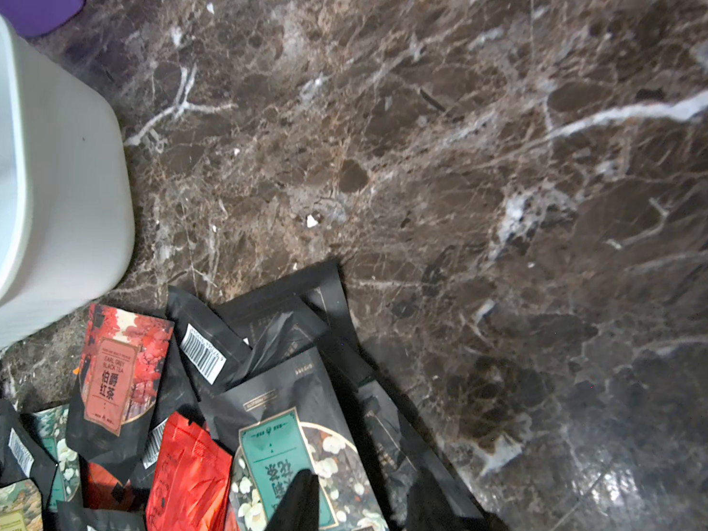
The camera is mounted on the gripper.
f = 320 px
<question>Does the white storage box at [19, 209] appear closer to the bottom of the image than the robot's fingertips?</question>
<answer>No</answer>
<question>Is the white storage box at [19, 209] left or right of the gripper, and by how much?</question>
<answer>Left by 16.3 cm</answer>
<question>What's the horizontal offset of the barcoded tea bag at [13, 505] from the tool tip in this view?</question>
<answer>Left by 25.0 cm</answer>
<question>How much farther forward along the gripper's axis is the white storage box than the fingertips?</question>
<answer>9.1 cm</answer>
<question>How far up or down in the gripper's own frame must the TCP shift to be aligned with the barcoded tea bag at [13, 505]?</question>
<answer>Down by 14.2 cm</answer>
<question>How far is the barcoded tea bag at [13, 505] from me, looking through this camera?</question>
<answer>23.2 cm</answer>
